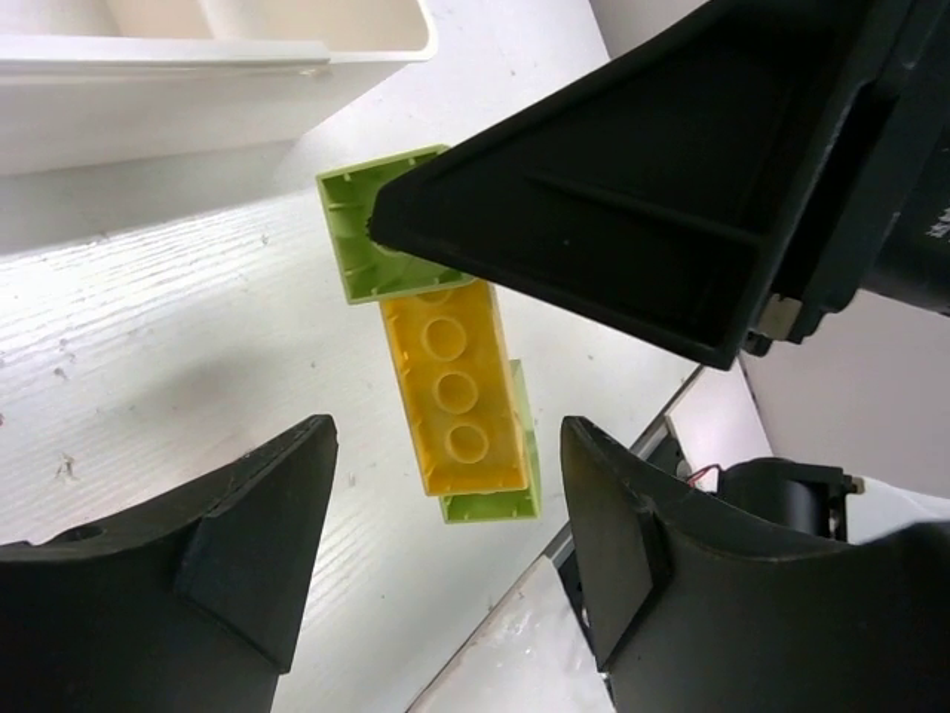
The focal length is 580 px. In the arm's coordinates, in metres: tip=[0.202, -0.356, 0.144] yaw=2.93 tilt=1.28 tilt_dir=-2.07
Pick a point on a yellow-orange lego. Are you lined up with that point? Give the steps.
Yellow-orange lego: at (447, 340)
Where the gripper would land if lowered straight down: (405, 438)
Gap right in the image ≈ 0.000 m
Gap up in the image ≈ 0.025 m
Image right, in the arm's axes = (cos(yaw), sin(yaw)) = (cos(2.93), sin(2.93)) = (-0.978, 0.210)
Image up, in the arm's axes = (-sin(yaw), cos(yaw)) = (-0.210, -0.978)
Move = gap right × image right + gap up × image up = 0.000 × (-0.978, 0.210) + 0.025 × (-0.210, -0.978) = (-0.005, -0.024) m
Goal = tip + move = (0.202, -0.356) + (-0.005, -0.024) = (0.197, -0.380) m
Distance to move = √((-0.005)² + (-0.024)²) = 0.025 m
Lined up (within 0.02 m)? 0.025 ≥ 0.02, so no
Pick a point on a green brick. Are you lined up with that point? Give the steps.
Green brick: at (377, 274)
Where the gripper would land if lowered straight down: (405, 438)
Gap right in the image ≈ -0.025 m
Gap up in the image ≈ 0.036 m
Image right, in the arm's axes = (cos(yaw), sin(yaw)) = (cos(2.93), sin(2.93)) = (-0.978, 0.210)
Image up, in the arm's axes = (-sin(yaw), cos(yaw)) = (-0.210, -0.978)
Move = gap right × image right + gap up × image up = -0.025 × (-0.978, 0.210) + 0.036 × (-0.210, -0.978) = (0.017, -0.040) m
Goal = tip + move = (0.202, -0.356) + (0.017, -0.040) = (0.219, -0.396) m
Distance to move = √(0.017² + (-0.040)²) = 0.043 m
Lined up (within 0.02 m)? 0.043 ≥ 0.02, so no
